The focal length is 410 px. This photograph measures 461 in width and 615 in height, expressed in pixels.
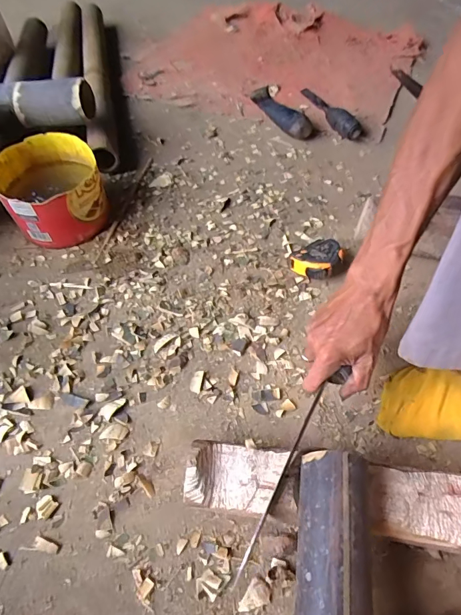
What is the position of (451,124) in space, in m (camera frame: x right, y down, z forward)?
(0.180, -0.148, 0.336)

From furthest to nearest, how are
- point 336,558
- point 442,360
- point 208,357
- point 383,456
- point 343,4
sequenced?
point 343,4 > point 208,357 > point 383,456 > point 442,360 > point 336,558

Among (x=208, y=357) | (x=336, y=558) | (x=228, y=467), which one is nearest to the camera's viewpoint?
(x=336, y=558)

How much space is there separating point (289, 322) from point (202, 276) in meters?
0.146

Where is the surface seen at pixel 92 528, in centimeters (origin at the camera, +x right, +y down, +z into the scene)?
(-14.2, 22.9, 41.4)

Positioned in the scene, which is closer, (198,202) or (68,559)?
(68,559)

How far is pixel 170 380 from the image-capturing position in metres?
0.509

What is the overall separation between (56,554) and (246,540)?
190mm

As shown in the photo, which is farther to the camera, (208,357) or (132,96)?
(132,96)

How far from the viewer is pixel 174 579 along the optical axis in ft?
1.274

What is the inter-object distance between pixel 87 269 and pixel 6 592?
0.405m

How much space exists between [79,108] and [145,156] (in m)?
0.136

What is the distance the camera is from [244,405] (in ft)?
1.601

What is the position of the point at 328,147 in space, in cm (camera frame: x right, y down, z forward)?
(18.0, -29.4, 76.0)

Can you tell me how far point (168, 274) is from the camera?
605 mm

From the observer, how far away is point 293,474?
0.387 meters

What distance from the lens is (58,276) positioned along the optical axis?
610mm

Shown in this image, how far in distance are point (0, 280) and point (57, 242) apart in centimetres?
9.9

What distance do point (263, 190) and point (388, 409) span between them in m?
0.417

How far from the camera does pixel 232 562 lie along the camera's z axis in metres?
0.395

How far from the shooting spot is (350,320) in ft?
1.275

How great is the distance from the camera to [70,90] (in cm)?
66.4

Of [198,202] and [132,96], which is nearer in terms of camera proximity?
[198,202]
